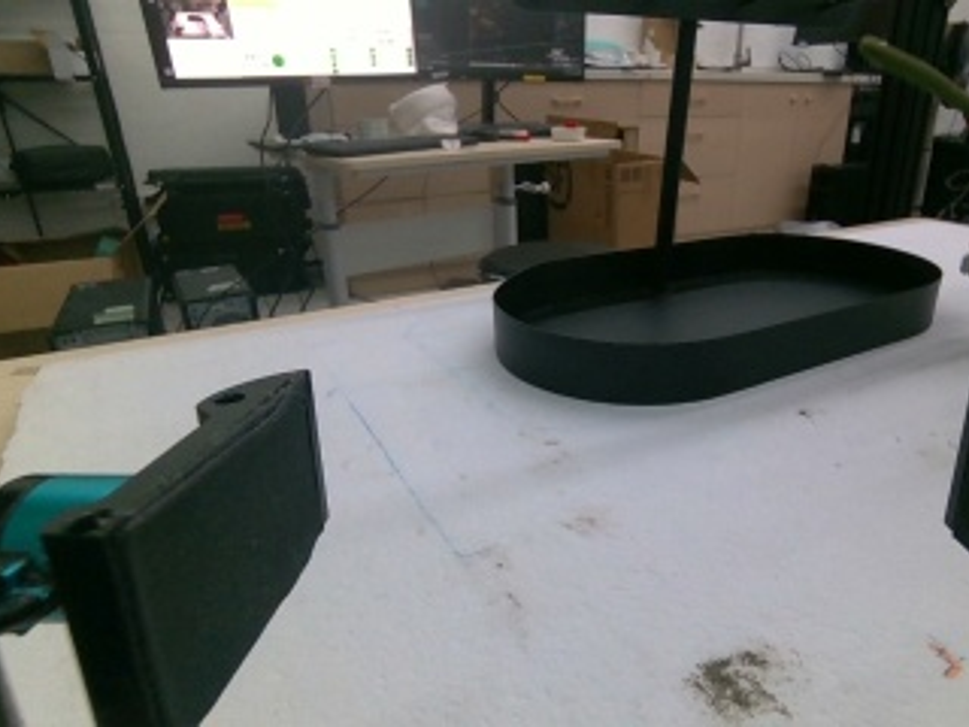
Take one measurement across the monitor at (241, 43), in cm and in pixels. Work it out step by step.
Physical size ≈ 60.2 cm
Endpoints: (149, 43), (413, 43)
Size in pixels = 413 - 149 = 264 px
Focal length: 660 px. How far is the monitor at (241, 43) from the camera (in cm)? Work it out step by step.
Depth = focal length · physical size / size in pixels = 660 · 60.2 / 264 = 150.5 cm
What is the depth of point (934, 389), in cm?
32.5
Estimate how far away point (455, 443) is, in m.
0.26
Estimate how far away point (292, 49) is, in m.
1.57
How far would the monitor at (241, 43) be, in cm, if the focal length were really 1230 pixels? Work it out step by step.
Depth = focal length · physical size / size in pixels = 1230 · 60.2 / 264 = 280.5 cm
